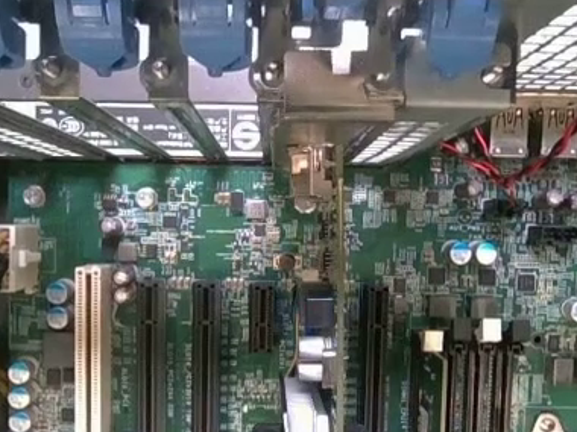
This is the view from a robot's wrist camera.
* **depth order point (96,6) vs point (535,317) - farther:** Point (535,317).
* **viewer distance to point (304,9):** 0.11 m.
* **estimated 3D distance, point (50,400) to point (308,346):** 0.11 m.
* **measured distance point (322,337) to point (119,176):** 0.10 m.
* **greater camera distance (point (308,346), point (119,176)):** Point (119,176).
